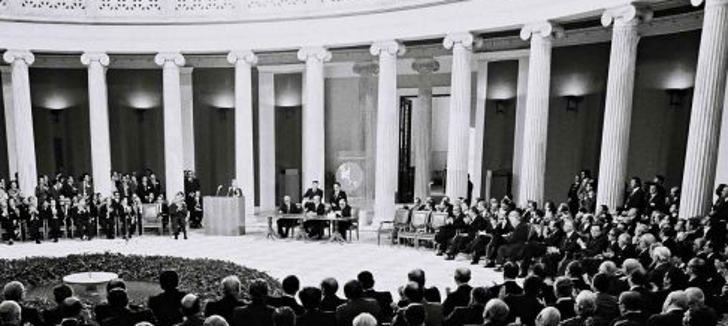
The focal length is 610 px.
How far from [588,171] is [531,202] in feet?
11.5

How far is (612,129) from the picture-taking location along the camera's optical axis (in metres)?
15.1

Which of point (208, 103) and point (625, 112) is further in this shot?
point (208, 103)

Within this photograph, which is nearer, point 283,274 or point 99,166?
point 283,274

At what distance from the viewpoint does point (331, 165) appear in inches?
917

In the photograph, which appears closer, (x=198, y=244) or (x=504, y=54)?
(x=198, y=244)

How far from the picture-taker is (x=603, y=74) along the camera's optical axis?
1914 centimetres

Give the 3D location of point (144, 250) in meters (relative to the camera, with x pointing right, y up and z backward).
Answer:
(-5.69, -2.26, -15.30)

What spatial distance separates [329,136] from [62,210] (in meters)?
9.97

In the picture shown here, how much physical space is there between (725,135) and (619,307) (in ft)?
37.7

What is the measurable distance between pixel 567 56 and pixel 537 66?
390 centimetres

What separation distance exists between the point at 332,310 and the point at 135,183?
1449cm

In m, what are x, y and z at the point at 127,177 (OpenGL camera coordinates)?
(-8.00, -0.47, -20.05)

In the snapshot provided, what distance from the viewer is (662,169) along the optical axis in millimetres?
18017

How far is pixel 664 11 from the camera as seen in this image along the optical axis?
1699cm

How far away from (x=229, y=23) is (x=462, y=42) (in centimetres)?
730

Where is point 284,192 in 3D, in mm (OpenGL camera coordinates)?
(-3086, -1128, -23432)

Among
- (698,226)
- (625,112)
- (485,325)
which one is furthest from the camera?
(625,112)

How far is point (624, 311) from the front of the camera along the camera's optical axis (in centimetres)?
615

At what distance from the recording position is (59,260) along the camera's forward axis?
1220 centimetres

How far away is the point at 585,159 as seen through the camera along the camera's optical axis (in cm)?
1971

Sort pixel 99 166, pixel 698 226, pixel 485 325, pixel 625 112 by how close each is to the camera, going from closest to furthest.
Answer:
pixel 485 325
pixel 698 226
pixel 625 112
pixel 99 166

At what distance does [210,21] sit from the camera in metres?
19.3
